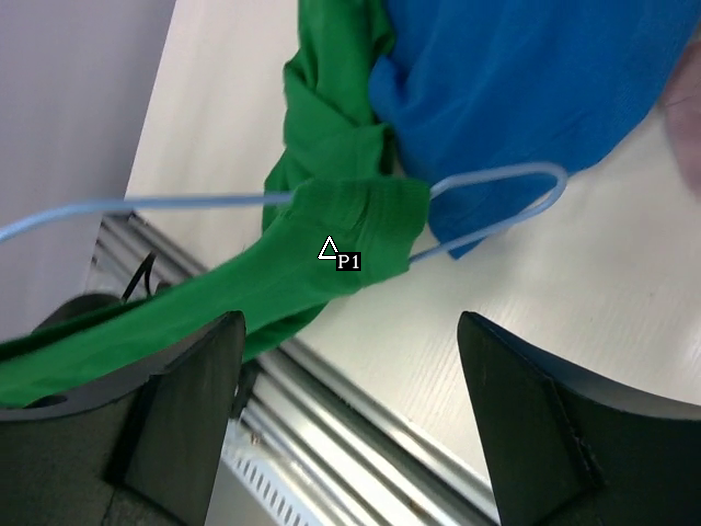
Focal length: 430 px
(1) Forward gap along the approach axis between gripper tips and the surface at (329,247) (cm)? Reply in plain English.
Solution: Estimated 3.8 centimeters.
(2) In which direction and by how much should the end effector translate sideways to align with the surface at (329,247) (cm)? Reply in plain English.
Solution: 0.9 centimeters to the left, approximately.
